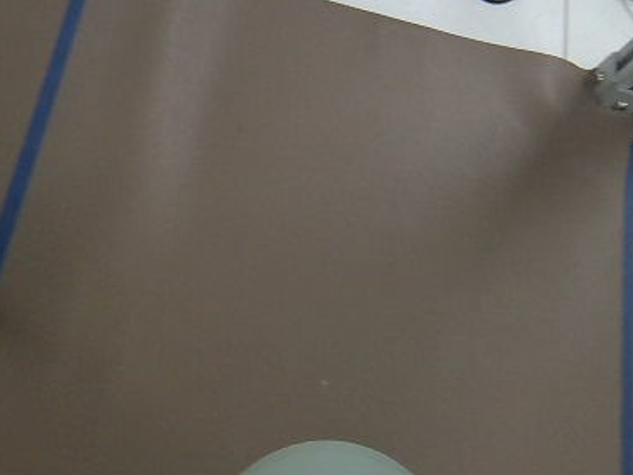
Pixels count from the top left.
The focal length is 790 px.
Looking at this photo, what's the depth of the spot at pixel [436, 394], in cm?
~47.3 cm

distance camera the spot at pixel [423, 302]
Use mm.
~492 mm

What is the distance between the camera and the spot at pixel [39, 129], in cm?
~46.9 cm

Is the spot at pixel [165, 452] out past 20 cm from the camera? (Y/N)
Y

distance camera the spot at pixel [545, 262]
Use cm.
~52.4 cm

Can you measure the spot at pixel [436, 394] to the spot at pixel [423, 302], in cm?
~5.7 cm

